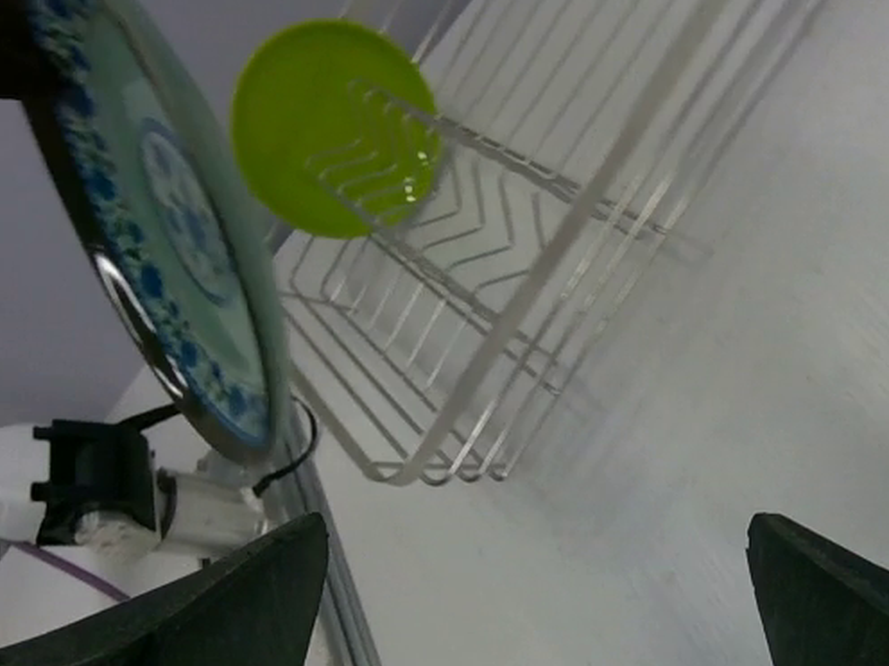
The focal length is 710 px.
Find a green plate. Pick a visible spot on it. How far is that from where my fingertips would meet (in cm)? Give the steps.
Where the fingertips would meet: at (533, 530), depth ≈ 14.9 cm
Green plate: at (328, 102), depth ≈ 50.6 cm
Forward = object depth - fingertip depth = 50.6 - 14.9 = 35.7 cm
Right of the fingertips ≈ -15.3 cm
Down from the fingertips ≈ -25.3 cm
Total distance = √(forward² + right² + down²) = √(35.7² + (-15.3)² + (-25.3)²) = 46.4 cm
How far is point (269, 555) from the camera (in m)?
0.119
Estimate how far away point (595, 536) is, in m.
0.394
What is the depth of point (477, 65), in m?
0.564
